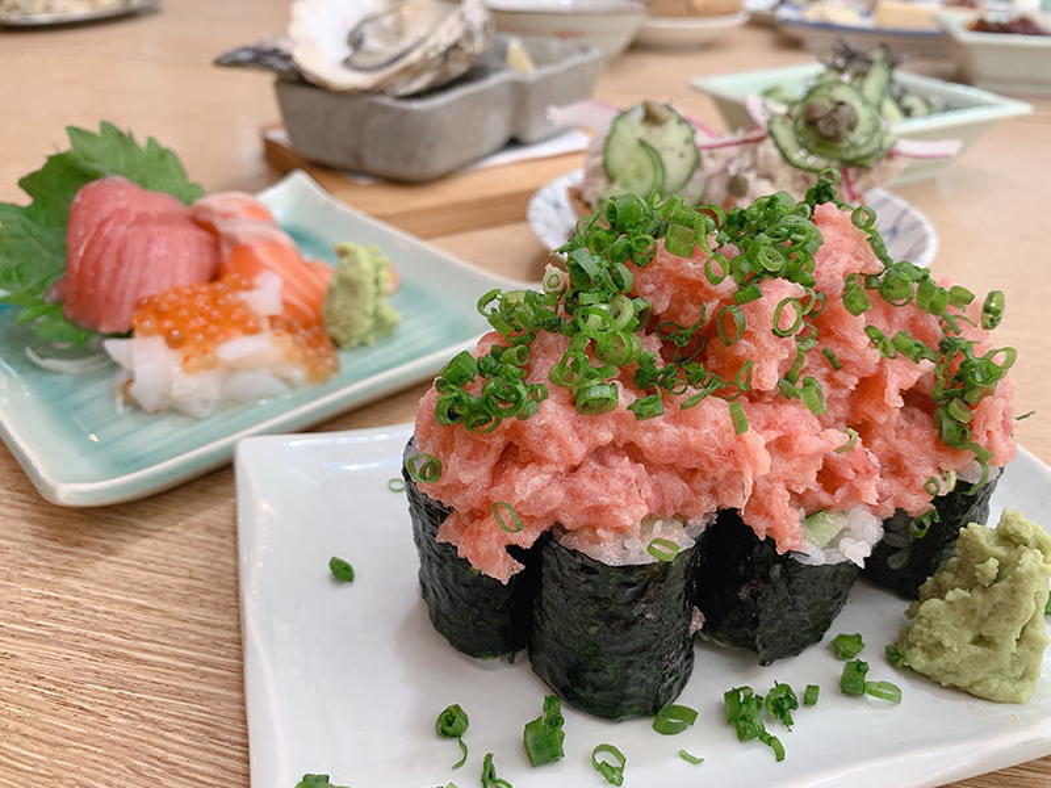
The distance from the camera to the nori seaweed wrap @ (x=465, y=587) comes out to 25.1 cm.
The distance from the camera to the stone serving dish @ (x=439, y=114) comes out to 44.5 cm.
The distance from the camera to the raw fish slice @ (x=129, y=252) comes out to 35.0 cm.
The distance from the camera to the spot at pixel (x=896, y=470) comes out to 25.3 cm.
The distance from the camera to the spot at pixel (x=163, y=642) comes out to 26.6 cm.
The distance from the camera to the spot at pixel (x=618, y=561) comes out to 23.5 cm.
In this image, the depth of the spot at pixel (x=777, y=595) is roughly 25.0 cm.
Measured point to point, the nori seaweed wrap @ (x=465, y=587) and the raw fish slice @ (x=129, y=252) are 16.7 cm apart.
